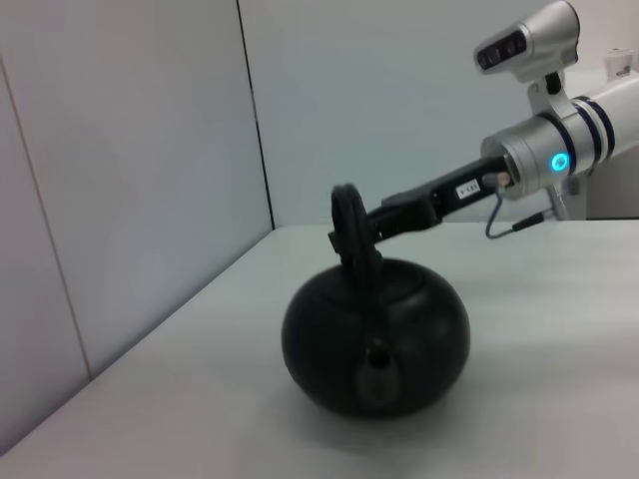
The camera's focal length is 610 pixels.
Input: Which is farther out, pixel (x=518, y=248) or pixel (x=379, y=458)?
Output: pixel (x=518, y=248)
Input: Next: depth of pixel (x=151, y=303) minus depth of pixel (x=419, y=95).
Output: approx. -15.1 cm
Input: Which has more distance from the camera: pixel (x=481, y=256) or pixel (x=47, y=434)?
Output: pixel (x=481, y=256)
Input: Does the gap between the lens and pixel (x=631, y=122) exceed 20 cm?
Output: yes
